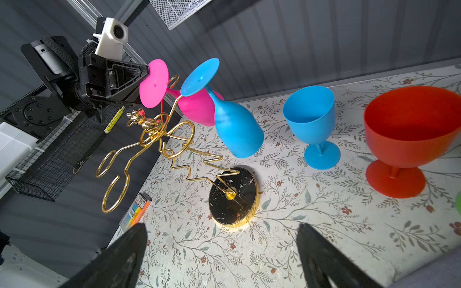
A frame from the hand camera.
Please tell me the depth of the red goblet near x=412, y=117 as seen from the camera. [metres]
0.227 metres.

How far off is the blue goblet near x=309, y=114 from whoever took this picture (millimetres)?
337 millimetres.

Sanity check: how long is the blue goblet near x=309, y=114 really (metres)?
0.183 metres.

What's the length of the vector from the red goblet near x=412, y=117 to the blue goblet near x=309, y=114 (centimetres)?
14.0 centimetres.

